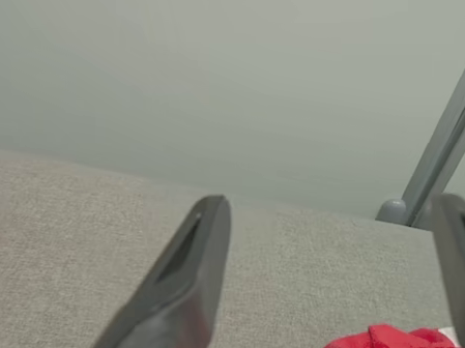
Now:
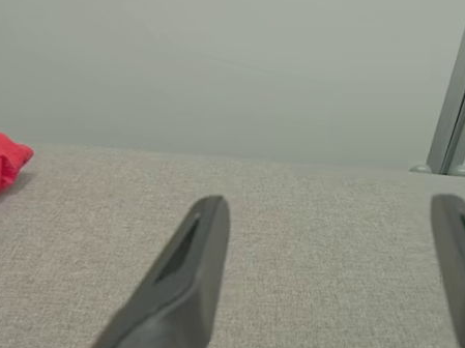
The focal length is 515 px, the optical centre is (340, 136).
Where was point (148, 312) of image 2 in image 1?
on the gripper
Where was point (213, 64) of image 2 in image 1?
[196, 69]
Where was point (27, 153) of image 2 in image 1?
out of view
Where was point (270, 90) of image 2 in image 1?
[253, 104]
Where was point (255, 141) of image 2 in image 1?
[228, 154]
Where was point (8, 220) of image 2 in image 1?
out of view
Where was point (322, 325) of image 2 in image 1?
out of view
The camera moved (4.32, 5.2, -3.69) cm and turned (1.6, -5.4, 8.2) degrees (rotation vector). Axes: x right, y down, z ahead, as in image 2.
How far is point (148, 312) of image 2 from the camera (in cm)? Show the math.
In image 1: it moves with the camera, so can't triangulate
Depth ≈ 7.6 cm
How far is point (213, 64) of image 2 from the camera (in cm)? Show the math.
In image 1: (196, 69)
Lens distortion: small
Corrected for the turn = (196, 69) rotated by (-1.6, 5.4, -8.2) degrees = (240, 102)
Parallax in y = 102 − 64 = 38 px
Pixels from centre = 102 − 136 = -34 px
Depth = (focal length × move down − pixels from centre × move ahead) ÷ parallax = (515 × 5.2 − (-34) × (-3.69)) ÷ 38 = (2678 − 125.46) ÷ 38 = 2552.54 ÷ 38 = 67.2 cm
